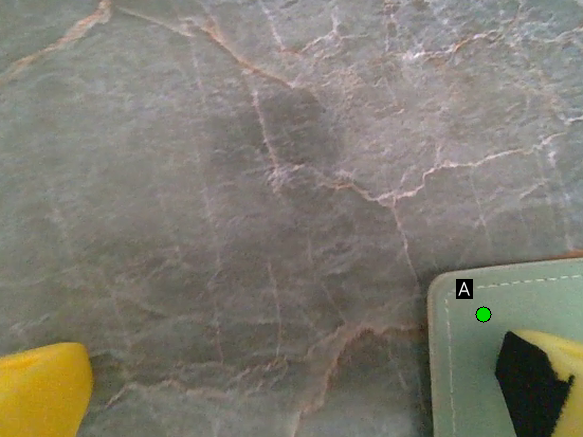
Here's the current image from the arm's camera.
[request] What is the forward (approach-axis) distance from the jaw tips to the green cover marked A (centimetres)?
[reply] 1.0 cm
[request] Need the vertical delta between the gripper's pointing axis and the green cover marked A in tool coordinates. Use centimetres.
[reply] 0.3 cm up
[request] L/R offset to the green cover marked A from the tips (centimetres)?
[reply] 4.6 cm to the right
